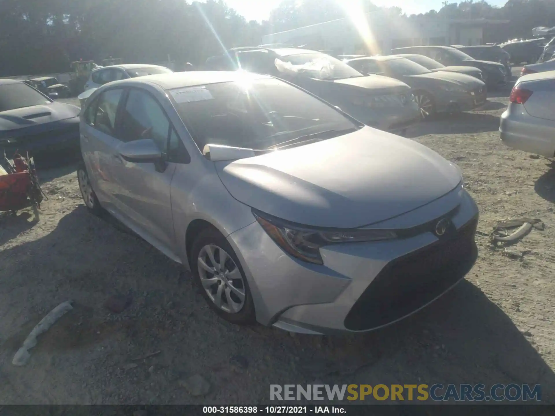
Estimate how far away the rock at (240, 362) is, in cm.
279.1
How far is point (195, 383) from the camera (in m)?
2.623
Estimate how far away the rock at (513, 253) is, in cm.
377.7
